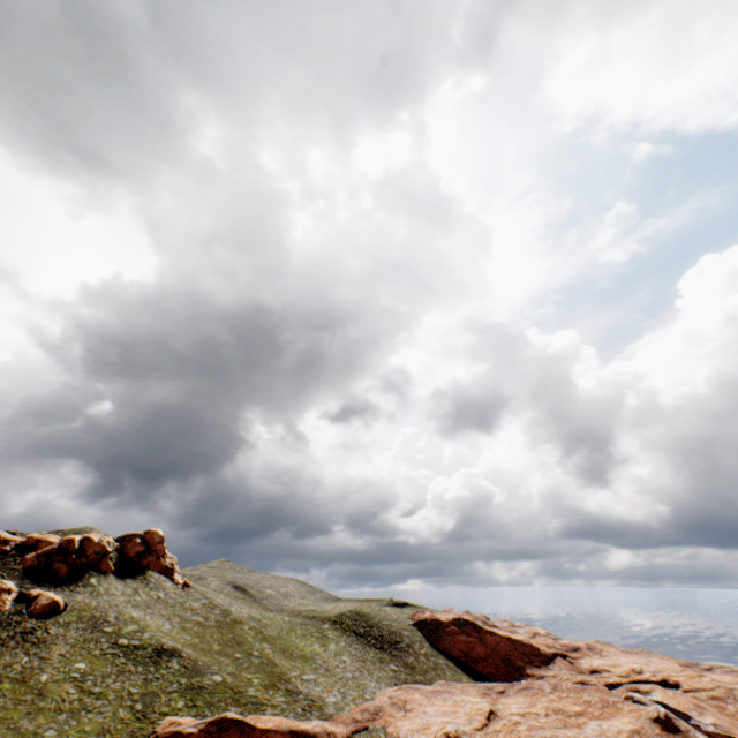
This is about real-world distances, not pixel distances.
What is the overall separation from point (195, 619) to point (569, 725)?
51929mm

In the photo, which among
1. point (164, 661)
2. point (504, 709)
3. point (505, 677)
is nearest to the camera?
point (164, 661)

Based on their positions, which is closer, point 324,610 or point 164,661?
point 164,661

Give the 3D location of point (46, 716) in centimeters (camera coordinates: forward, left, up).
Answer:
(3291, 2874, -3100)

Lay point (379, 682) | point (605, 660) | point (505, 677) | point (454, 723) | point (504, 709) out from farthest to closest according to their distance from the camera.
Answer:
point (605, 660)
point (505, 677)
point (379, 682)
point (504, 709)
point (454, 723)

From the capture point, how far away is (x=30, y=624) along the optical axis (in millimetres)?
43188

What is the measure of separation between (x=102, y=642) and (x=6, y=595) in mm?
14325

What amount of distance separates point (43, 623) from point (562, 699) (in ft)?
217

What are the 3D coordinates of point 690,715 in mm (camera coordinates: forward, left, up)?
(45125, -39273, -42375)

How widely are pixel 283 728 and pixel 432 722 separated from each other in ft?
58.4

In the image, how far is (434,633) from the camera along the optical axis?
6981cm

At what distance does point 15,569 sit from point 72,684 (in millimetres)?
24800

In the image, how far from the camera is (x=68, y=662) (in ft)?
131

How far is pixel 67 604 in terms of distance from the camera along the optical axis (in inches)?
1896

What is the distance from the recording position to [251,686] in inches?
1737

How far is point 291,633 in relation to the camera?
61250 mm

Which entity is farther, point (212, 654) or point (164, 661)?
point (212, 654)

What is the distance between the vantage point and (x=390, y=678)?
176 ft

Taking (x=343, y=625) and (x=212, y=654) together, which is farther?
(x=343, y=625)

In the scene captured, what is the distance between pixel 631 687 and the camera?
5166cm

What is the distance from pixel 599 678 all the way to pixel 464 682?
22.3 m

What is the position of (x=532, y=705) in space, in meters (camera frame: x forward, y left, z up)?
(48.44, -21.42, -44.12)

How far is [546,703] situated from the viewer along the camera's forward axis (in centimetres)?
4834
